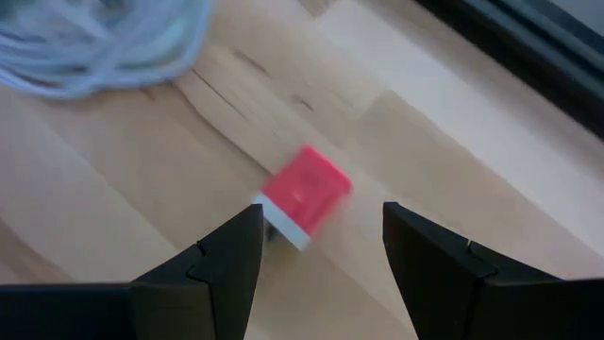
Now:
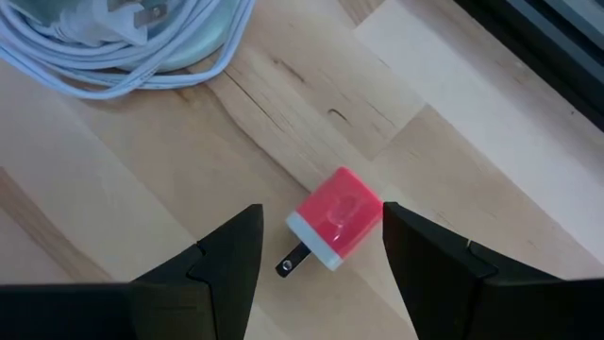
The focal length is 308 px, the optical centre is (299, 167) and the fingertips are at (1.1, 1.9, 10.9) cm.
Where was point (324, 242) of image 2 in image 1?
[292, 222]
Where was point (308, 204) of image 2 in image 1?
[273, 186]
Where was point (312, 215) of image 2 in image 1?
[279, 197]
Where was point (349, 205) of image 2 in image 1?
[316, 185]
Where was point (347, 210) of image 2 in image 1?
[315, 191]
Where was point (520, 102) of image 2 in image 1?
[480, 85]
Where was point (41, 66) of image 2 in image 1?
out of view
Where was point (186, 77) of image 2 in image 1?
[149, 73]
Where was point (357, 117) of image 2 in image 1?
[320, 103]
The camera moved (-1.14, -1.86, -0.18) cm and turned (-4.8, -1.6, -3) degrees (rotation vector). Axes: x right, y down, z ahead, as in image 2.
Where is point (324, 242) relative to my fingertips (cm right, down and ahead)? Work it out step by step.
Match in image 1: (292, 222)
Lens distortion: small
Without the rotation = (292, 222) rotated by (4.8, 1.6, 3) degrees = (298, 195)
Parallax in y = 195 - 242 = -47 px
Pixels from centre = 195 - 167 = 28 px
Depth = (focal length × move down - pixels from centre × move ahead) / parallax = (308 × (-1.86) - 28 × (-0.18)) / (-47) = (-572.88 - (-5.04)) / (-47) = -567.84 / (-47) = 12.1 cm
Right of the camera = (x - centre x) × depth / focal length = (324 - 299) × 12.1 / 308 = 1.0 cm
Down from the camera = (y - centre y) × depth / focal length = (242 - 167) × 12.1 / 308 = 2.9 cm
Offset = (right, down, depth) - fingertips = (1.0, 2.9, 12.1) - (1.1, 1.9, 10.9) = (-0.1, 1.0, 1.2) cm
If I closed now, would that point be between the fingertips? maybe
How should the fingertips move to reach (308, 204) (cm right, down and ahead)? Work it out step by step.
Match in image 1: (273, 186)
Lens distortion: small
Without the rotation = (273, 186) rotated by (4.8, 1.6, 3) degrees = (281, 159)
Parallax in y = 159 - 204 = -45 px
Pixels from centre = 159 - 167 = -8 px
Depth = (focal length × move down - pixels from centre × move ahead) / parallax = (308 × (-1.86) - (-8) × (-0.18)) / (-45) = (-572.88 - 1.44) / (-45) = -574.32 / (-45) = 12.8 cm
Right of the camera = (x - centre x) × depth / focal length = (308 - 299) × 12.8 / 308 = 0.4 cm
Down from the camera = (y - centre y) × depth / focal length = (204 - 167) × 12.8 / 308 = 1.5 cm
Offset = (right, down, depth) - fingertips = (0.4, 1.5, 12.8) - (1.1, 1.9, 10.9) = (-0.7, -0.4, 1.9) cm
If I closed now, would that point be between the fingertips? no
